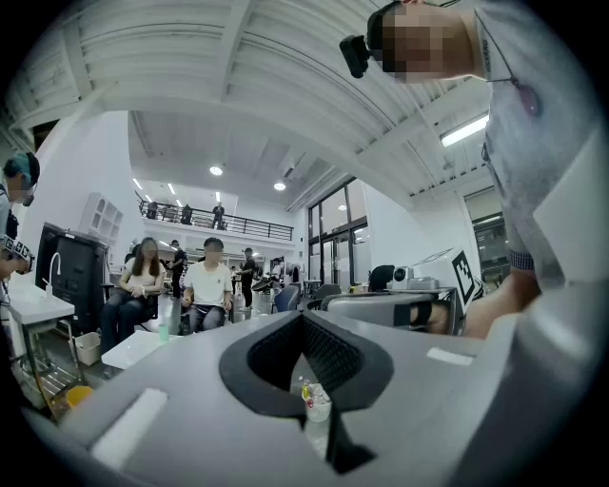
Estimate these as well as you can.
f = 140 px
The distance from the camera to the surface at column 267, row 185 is 7.33 m.
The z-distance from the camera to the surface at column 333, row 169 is 5.00 m.
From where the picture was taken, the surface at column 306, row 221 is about 7.21 m away.
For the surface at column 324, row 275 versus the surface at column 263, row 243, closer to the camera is the surface at column 324, row 275.
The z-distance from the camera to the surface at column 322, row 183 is 5.86 m.
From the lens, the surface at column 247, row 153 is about 5.24 m away.
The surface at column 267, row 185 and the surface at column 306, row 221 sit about 2.89 m from each other.
